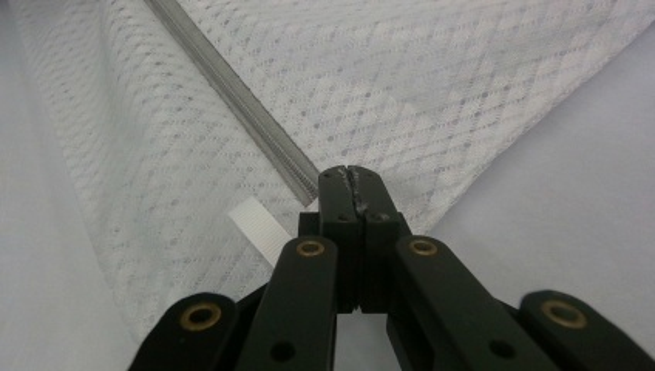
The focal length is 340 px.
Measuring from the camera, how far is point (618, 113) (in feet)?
0.355

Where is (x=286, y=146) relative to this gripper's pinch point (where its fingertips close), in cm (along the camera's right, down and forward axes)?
(-2.2, -2.0, 0.1)

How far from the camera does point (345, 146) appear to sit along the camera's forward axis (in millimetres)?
110

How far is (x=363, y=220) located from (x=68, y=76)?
0.184m

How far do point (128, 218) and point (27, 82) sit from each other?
0.135 metres

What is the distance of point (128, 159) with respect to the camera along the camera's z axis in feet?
0.405

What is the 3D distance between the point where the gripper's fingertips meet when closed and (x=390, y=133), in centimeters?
3.0

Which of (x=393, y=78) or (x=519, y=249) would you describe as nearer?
(x=519, y=249)

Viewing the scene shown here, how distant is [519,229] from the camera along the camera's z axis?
9.9 cm

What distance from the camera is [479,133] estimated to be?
0.371 ft

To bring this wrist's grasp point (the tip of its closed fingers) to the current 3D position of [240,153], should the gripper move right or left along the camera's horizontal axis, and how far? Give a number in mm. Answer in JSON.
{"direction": "left", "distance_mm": 38}

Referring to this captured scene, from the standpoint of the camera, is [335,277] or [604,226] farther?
[604,226]

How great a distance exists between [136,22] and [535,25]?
7.10 inches

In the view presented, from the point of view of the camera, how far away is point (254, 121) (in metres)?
0.125

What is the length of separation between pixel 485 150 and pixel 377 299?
0.213 ft

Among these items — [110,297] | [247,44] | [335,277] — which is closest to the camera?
[335,277]

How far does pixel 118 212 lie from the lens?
11.1cm

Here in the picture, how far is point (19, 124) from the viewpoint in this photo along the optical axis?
0.164 meters

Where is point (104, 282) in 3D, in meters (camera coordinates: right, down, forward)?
(-0.077, 0.033, 0.115)

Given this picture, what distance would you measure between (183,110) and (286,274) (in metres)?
0.105

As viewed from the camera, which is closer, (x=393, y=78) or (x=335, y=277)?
(x=335, y=277)

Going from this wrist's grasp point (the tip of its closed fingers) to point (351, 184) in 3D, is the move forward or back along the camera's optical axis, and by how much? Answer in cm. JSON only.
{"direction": "back", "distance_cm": 2.4}

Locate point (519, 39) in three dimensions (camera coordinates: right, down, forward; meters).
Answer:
(0.071, -0.054, 0.123)

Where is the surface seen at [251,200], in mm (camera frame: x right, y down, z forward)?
(-22, 4, 99)

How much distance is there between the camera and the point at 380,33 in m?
0.137

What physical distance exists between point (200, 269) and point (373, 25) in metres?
0.116

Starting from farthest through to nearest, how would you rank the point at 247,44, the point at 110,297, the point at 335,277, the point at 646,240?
the point at 247,44 → the point at 110,297 → the point at 646,240 → the point at 335,277
